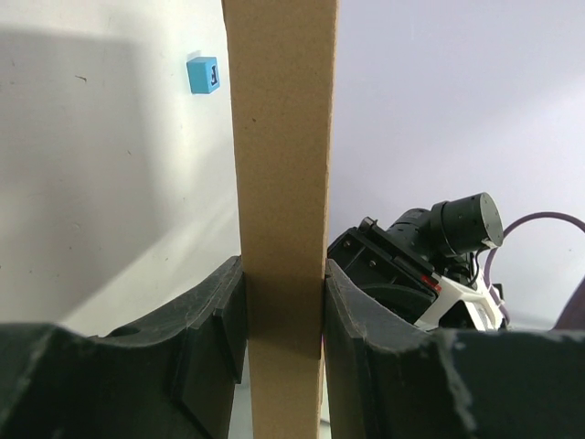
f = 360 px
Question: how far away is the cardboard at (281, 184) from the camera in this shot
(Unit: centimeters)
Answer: 10.8

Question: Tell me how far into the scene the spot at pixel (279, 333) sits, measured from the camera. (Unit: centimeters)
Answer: 13.3

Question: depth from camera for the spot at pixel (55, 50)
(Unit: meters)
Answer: 0.193

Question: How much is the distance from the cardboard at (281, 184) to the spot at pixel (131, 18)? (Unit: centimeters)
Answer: 22.7

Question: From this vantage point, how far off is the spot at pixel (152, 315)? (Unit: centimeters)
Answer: 8.7

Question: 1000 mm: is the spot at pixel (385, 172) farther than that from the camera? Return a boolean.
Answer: false

